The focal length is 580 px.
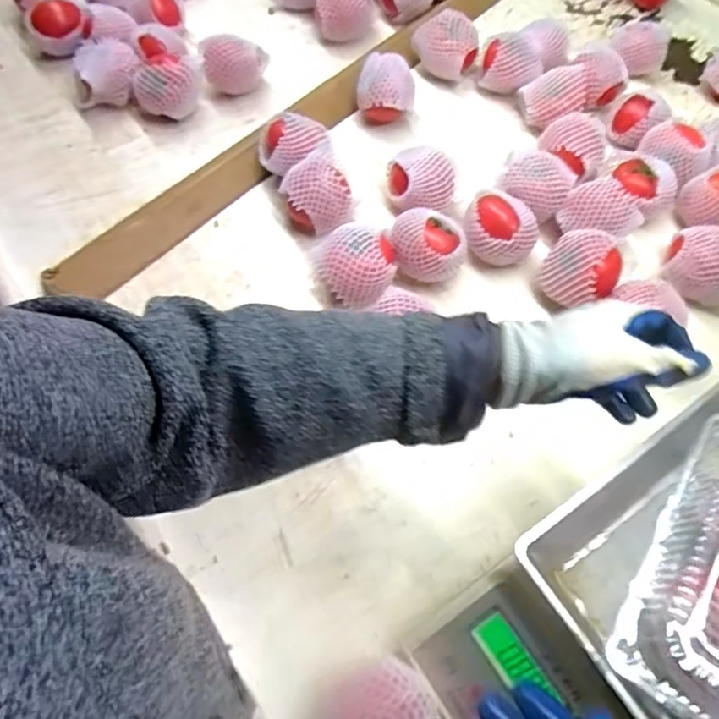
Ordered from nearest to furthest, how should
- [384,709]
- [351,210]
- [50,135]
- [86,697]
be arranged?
[86,697] → [384,709] → [351,210] → [50,135]

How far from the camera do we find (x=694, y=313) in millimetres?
656

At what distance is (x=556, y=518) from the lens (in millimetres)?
444

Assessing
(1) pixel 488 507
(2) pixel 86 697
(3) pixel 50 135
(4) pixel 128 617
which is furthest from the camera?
(3) pixel 50 135

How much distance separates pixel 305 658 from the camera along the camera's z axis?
52.3 cm

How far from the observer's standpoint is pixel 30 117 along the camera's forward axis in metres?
0.79

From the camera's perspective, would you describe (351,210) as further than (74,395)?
Yes

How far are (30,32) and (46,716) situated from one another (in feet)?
3.09

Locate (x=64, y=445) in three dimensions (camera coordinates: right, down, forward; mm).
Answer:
(-126, 36, 256)

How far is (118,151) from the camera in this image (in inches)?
30.25

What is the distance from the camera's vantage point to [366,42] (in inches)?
34.29

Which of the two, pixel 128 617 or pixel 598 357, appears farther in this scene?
pixel 598 357

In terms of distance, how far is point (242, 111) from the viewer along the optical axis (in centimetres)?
80.8

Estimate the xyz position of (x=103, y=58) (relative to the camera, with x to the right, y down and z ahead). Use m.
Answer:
(-0.345, -0.408, 0.763)

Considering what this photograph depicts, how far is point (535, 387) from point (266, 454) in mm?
172

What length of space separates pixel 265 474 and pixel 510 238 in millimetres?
402

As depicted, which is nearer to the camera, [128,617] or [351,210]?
[128,617]

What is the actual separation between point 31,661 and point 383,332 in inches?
9.21

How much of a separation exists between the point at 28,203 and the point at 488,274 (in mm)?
576

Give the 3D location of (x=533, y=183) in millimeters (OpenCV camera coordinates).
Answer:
(212, -215, 685)

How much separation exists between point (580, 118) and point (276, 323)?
0.58 m

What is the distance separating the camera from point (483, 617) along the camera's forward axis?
462mm

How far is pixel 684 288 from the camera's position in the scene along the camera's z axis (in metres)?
0.65
